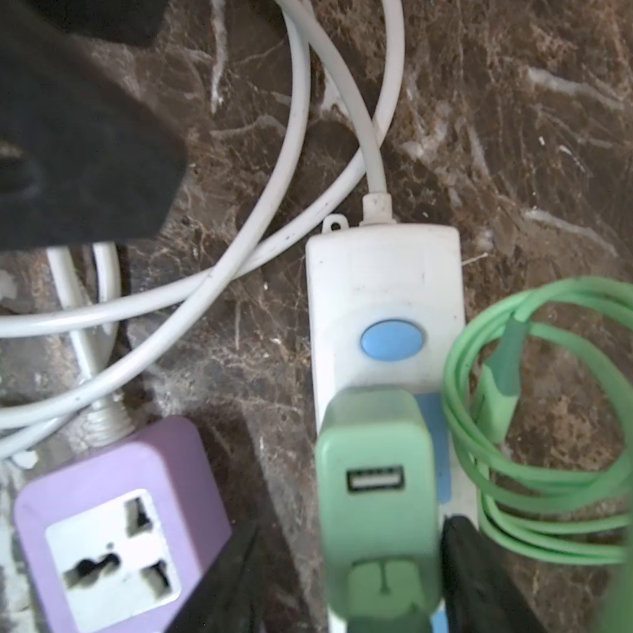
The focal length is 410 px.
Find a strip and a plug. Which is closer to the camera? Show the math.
Strip: at (380, 274), depth ≈ 13.2 cm
Plug: at (377, 483), depth ≈ 8.8 cm
Comparison: 8.8 < 13.2
Closer to the camera: plug
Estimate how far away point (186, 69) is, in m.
0.160
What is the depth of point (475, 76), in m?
0.166
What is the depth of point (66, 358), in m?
0.156
